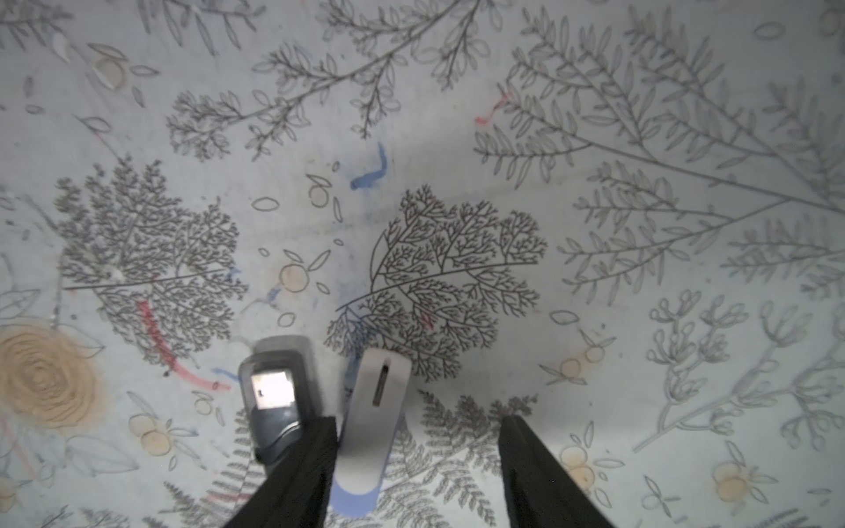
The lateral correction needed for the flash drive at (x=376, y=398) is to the left.
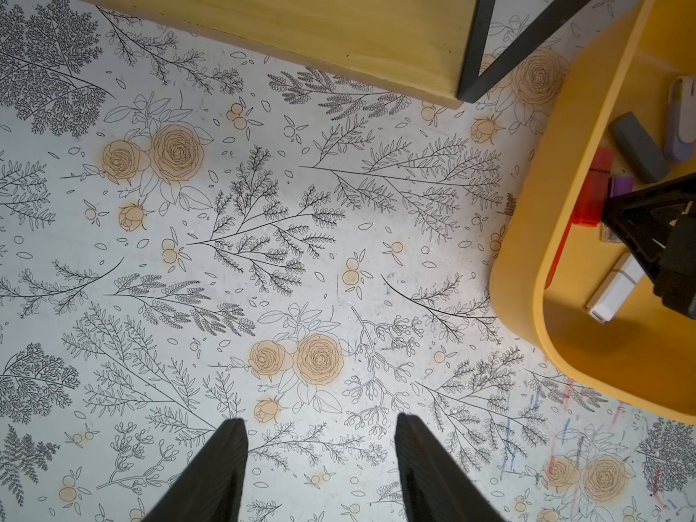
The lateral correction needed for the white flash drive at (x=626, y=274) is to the right.
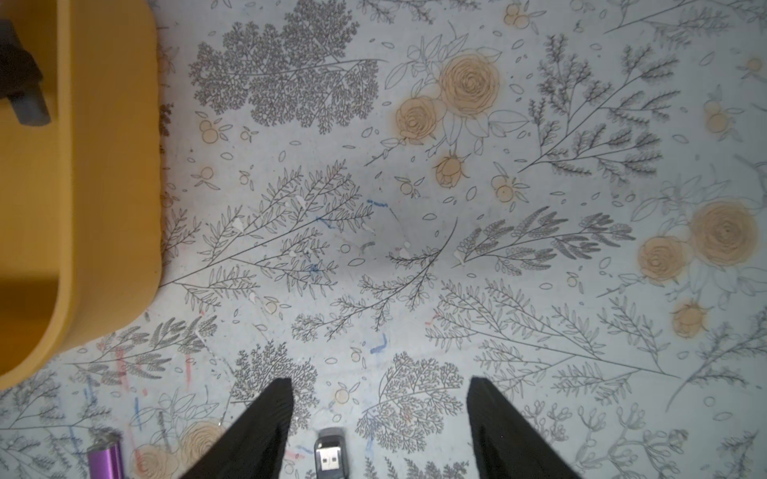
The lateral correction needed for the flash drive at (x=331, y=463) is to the left.
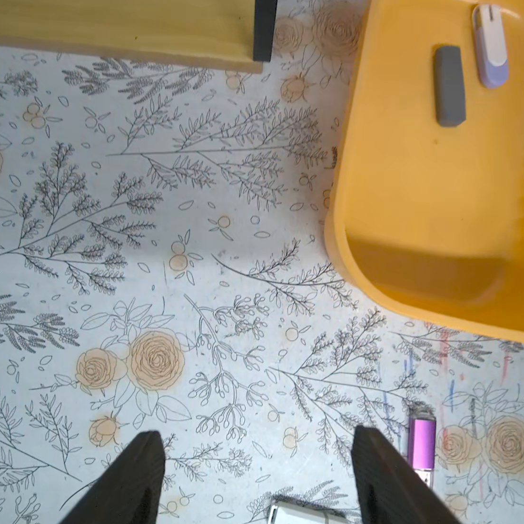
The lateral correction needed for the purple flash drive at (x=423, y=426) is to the right.
